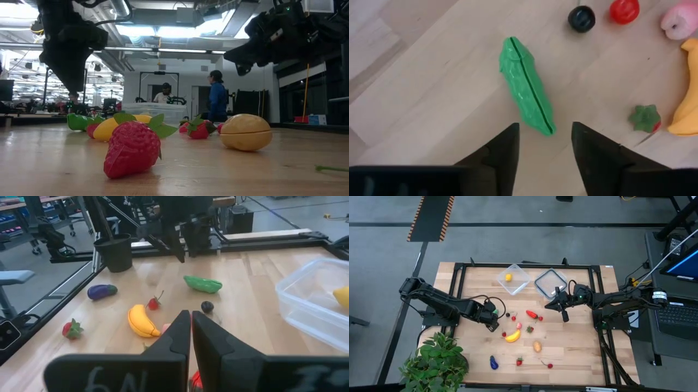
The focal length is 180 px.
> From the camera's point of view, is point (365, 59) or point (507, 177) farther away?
point (365, 59)
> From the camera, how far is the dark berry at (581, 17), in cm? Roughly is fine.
16 cm
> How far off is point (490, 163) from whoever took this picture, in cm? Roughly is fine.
6 cm
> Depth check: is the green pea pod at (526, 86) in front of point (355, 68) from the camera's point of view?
yep
